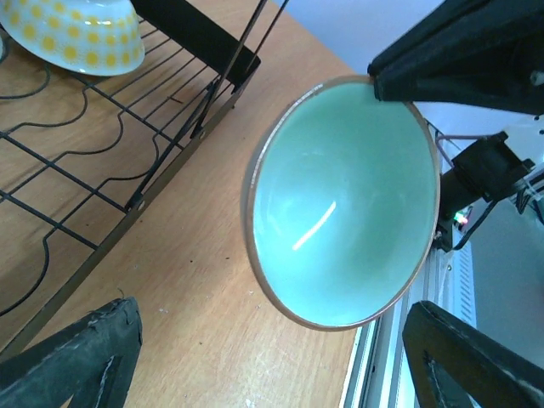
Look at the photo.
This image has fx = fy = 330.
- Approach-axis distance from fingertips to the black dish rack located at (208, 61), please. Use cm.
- Approximately 36.8 cm.
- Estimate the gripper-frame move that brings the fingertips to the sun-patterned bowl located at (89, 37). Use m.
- Shift 0.158 m left, 0.075 m up and 0.240 m forward.
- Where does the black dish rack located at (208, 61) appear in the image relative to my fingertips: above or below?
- The black dish rack located at (208, 61) appears above the fingertips in the image.
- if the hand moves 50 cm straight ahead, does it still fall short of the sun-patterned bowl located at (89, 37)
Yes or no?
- No
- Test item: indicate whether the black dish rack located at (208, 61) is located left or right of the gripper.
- Pretty sure it's left.
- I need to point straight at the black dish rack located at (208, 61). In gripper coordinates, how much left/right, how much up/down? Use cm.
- The sideways and vertical offset from the gripper's axis to the black dish rack located at (208, 61) is 8.1 cm left and 4.9 cm up.
